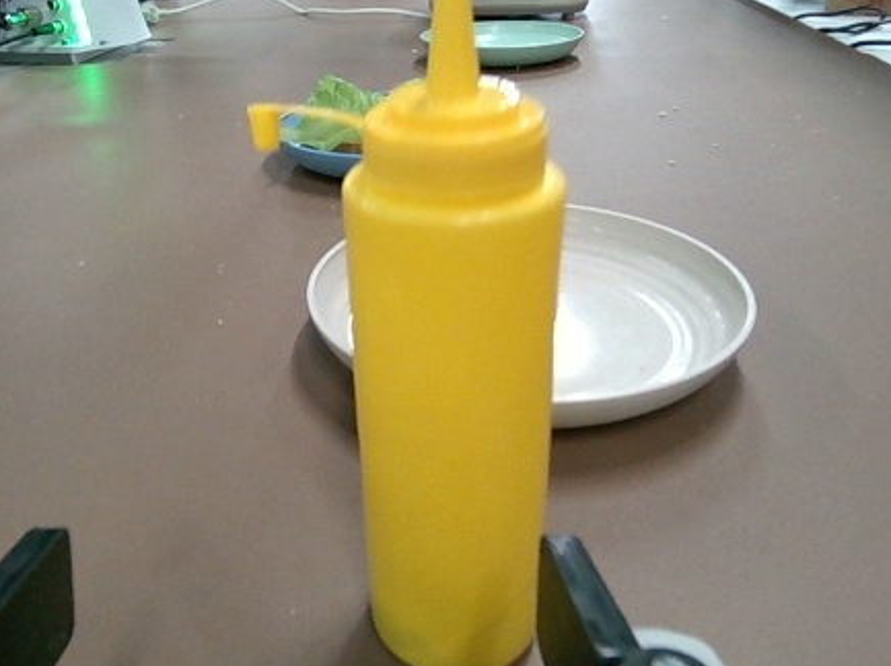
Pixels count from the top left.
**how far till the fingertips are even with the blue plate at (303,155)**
16.7 in

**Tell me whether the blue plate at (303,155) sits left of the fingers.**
yes

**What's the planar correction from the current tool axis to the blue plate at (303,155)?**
left 1.2 in and up 3.5 in

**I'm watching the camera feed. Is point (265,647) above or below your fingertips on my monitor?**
below

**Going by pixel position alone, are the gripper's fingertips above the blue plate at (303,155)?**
no

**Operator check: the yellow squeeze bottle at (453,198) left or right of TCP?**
right

